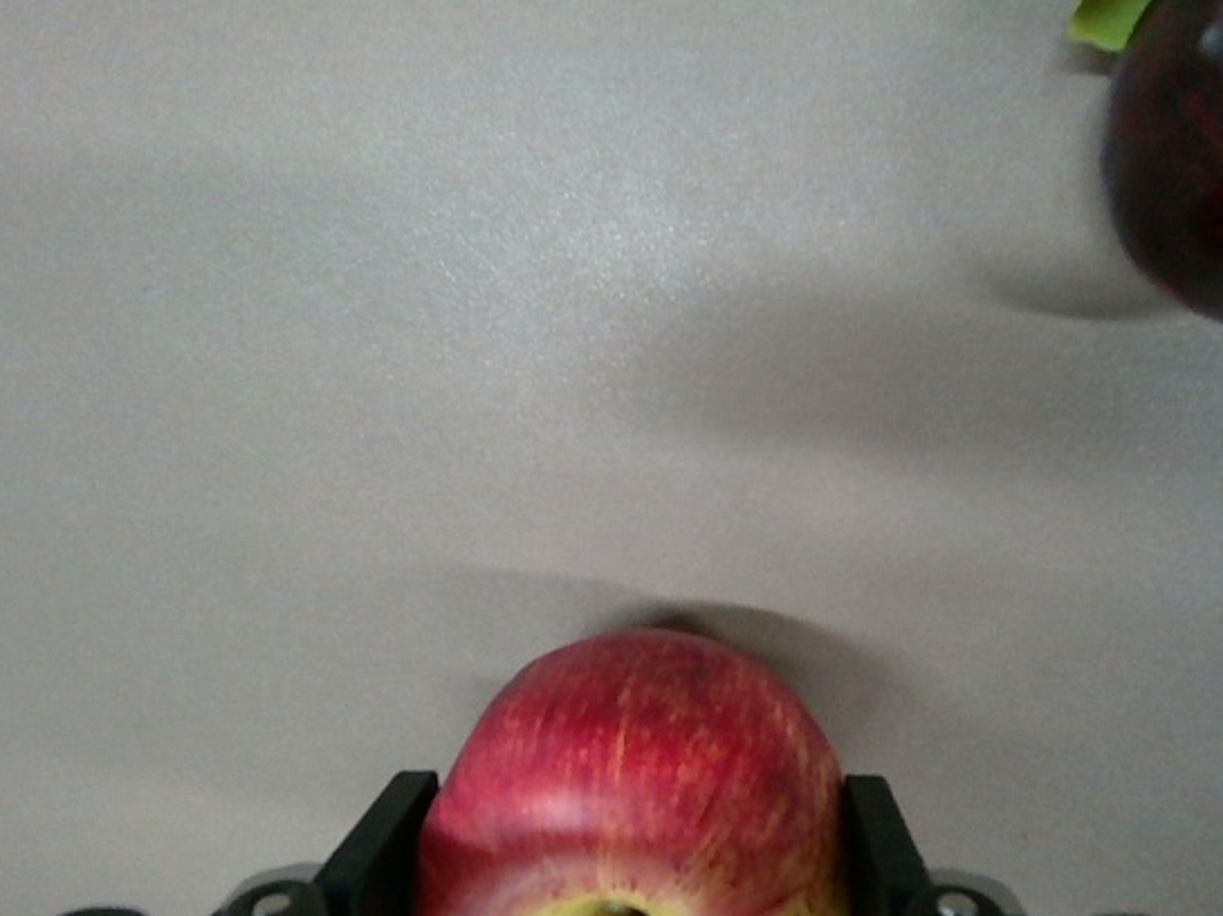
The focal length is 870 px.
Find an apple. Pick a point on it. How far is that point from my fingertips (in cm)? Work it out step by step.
Where the fingertips would meet: at (639, 837), depth ≈ 16.4 cm
Apple: at (633, 867), depth ≈ 11.7 cm
Forward = object depth - fingertip depth = 11.7 - 16.4 = -4.7 cm
Right of the fingertips ≈ 0.2 cm
Down from the fingertips ≈ -1.4 cm
Straight-line distance = √(forward² + right² + down²) = √((-4.7)² + 0.2² + (-1.4)²) = 4.9 cm
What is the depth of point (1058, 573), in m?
0.16
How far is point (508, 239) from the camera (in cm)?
16.9
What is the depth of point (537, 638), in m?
0.18
